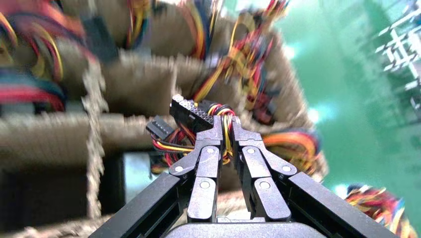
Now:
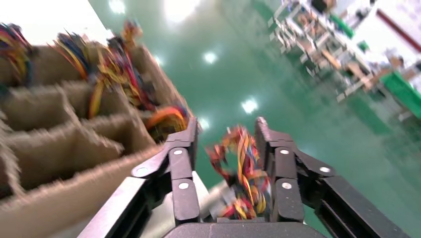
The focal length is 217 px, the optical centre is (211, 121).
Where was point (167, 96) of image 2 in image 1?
[291, 112]
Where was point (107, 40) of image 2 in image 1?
[239, 13]
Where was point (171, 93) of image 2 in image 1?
[298, 111]
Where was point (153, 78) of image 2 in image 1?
[277, 79]
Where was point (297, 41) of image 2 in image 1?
[411, 62]
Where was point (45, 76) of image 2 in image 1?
[157, 40]
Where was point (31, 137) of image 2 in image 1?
[125, 123]
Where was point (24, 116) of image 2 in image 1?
[122, 86]
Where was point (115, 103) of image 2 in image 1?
[223, 98]
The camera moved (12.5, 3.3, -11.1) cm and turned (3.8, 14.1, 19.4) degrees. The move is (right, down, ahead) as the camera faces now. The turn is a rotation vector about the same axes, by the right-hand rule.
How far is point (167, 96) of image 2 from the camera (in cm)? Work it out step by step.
Same point in image 1: (291, 112)
Lens distortion: small
Without the rotation = (291, 112) rotated by (-3.8, -14.1, -19.4) degrees = (230, 110)
Shift in x = 230 - 167 = 63 px
Pixels from centre = 230 - 211 = 19 px
Depth = (focal length · move right - pixels from centre · move ahead) / shift = (217 · 12.5 - 19 · (-11.1)) / 63 = (2712.5 - (-210.9)) / 63 = 2923.4 / 63 = 46.4 cm
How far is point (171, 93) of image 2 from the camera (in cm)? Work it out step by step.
Same point in image 1: (298, 111)
Lens distortion: small
Without the rotation = (298, 111) rotated by (-3.8, -14.1, -19.4) degrees = (236, 108)
Shift in x = 236 - 171 = 65 px
Pixels from centre = 236 - 211 = 25 px
Depth = (focal length · move right - pixels from centre · move ahead) / shift = (217 · 12.5 - 25 · (-11.1)) / 65 = (2712.5 - (-277.5)) / 65 = 2990 / 65 = 46.0 cm
